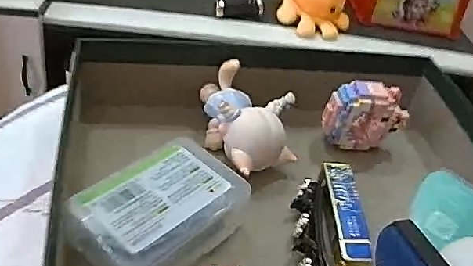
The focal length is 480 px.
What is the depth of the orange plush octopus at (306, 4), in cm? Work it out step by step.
True size ≈ 17.3 cm
Endpoints: (277, 8), (346, 1)
Size in the image = √((346 − 277)² + (8 − 1)²) = 69 px
Distance = focal length × true size ÷ size in the image = 480 × 17.3 ÷ 69 = 120.3 cm
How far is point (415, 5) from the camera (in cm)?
118.0
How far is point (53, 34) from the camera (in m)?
1.12
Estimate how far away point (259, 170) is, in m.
0.31
